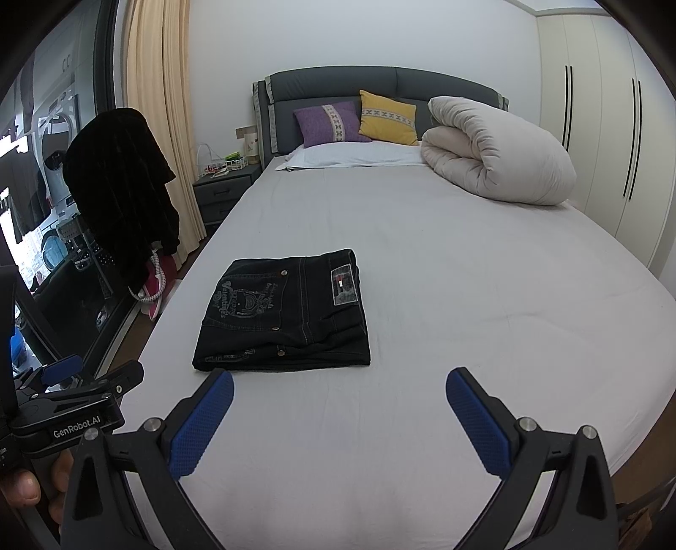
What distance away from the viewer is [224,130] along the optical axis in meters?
1.670

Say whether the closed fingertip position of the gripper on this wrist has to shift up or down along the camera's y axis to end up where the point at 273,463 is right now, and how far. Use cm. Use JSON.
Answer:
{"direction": "down", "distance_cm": 16.4}

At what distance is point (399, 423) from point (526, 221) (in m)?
0.889

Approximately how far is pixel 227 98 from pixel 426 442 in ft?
7.642

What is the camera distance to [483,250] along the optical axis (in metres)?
0.582

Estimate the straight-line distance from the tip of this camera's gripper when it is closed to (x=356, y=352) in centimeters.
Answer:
23.0

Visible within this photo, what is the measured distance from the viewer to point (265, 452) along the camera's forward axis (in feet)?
0.841

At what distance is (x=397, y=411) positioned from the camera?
0.295 m

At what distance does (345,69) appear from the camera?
1349 millimetres

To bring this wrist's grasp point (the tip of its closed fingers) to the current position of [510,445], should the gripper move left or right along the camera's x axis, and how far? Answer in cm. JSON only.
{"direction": "right", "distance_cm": 5.8}

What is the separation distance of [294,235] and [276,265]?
188mm

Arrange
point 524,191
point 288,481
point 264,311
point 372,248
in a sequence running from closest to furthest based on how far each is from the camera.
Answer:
1. point 288,481
2. point 264,311
3. point 372,248
4. point 524,191

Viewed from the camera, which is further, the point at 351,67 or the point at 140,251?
the point at 351,67

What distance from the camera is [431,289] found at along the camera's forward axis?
475mm

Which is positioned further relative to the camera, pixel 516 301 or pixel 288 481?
pixel 516 301

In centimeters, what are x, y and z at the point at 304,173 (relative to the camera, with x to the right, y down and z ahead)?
(-15.1, -58.1, 119.0)

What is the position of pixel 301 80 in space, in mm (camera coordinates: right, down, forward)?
(-241, -1501, 1388)

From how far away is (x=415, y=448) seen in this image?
25.3cm

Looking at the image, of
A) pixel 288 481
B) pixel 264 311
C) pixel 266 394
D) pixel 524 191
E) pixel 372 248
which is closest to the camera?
pixel 288 481

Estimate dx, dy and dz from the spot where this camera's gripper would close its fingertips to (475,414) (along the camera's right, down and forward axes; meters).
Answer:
(0.055, 0.014, -0.044)

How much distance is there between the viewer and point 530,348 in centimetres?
34.1

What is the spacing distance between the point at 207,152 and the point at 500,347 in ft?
7.604

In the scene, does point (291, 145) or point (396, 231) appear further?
point (291, 145)

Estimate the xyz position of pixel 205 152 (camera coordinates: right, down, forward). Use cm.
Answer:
(-109.1, -116.3, 176.2)

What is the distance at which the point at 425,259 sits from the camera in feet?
1.819

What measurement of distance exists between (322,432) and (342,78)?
2.013m

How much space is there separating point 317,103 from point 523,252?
5.415ft
